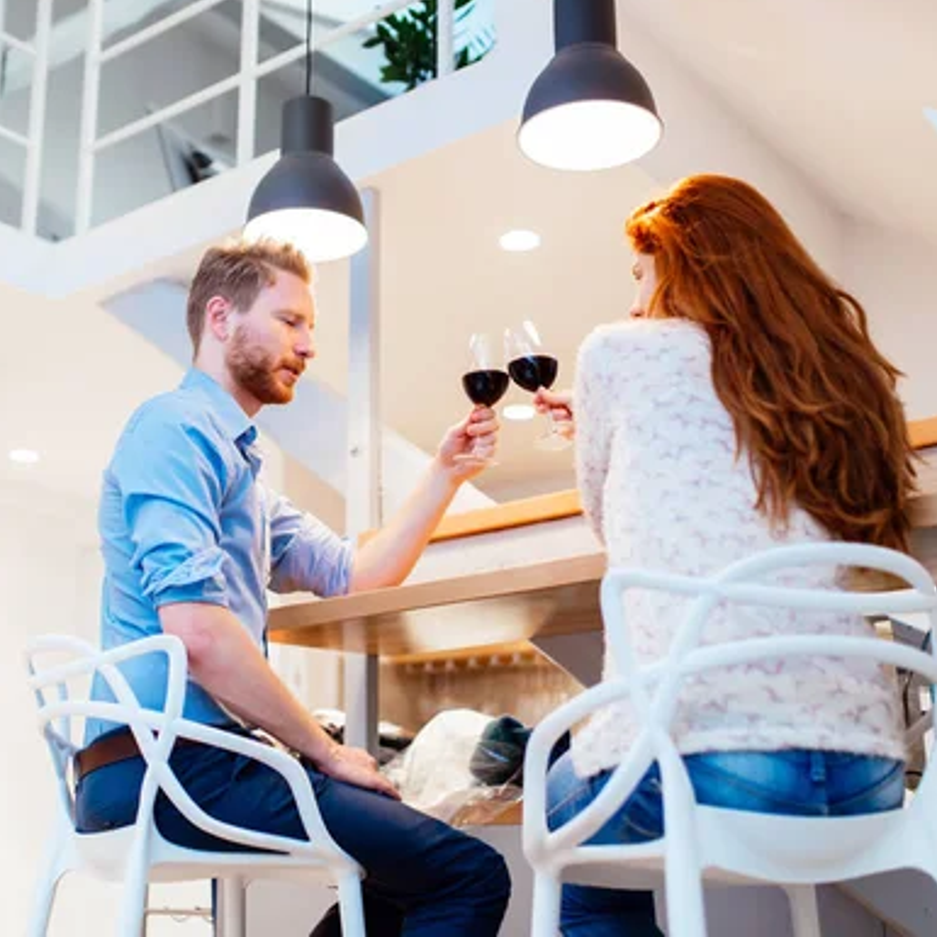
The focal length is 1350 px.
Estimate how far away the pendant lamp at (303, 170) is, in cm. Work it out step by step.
Opposite edges: (311, 94), (312, 262)
Physical size ≈ 35.8 cm
Size in the image = sqrt((312 - 311)^2 + (262 - 94)^2) = 168 px
Distance = focal length * physical size / size in the image = 1350 * 35.8 / 168 = 287.7 cm
